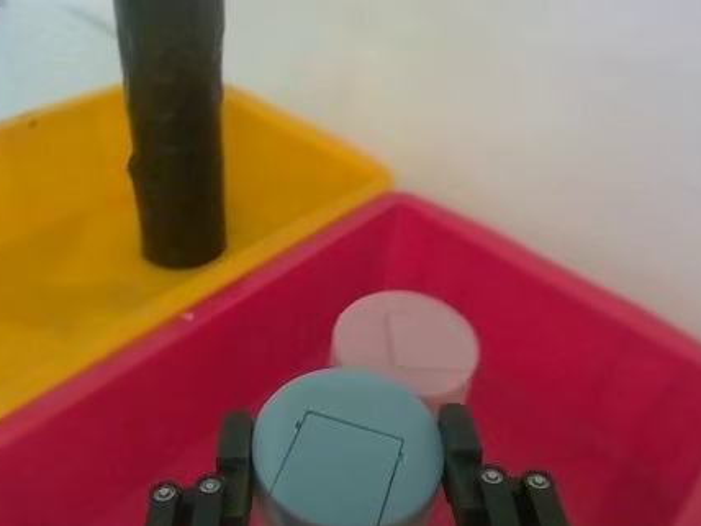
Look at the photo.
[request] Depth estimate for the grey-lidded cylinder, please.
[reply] Roughly 15.5 centimetres.
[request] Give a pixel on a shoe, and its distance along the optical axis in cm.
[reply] I can't spot any shoe.
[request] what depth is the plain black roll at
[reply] Roughly 29.0 centimetres.
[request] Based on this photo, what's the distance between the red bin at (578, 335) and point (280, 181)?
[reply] Roughly 18.2 centimetres.
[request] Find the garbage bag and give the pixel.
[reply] I can't spot any garbage bag.
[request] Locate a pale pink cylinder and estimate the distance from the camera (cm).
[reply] (402, 353), 21.6 centimetres
